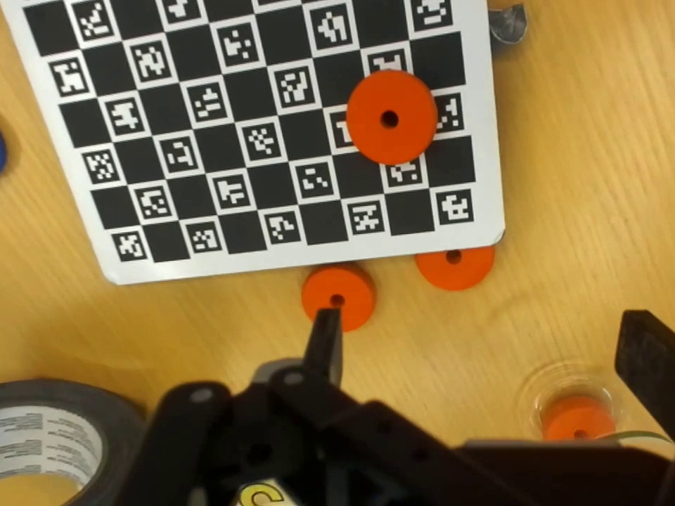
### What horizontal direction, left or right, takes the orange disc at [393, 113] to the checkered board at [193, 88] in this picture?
left

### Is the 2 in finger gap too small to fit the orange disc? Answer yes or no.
no

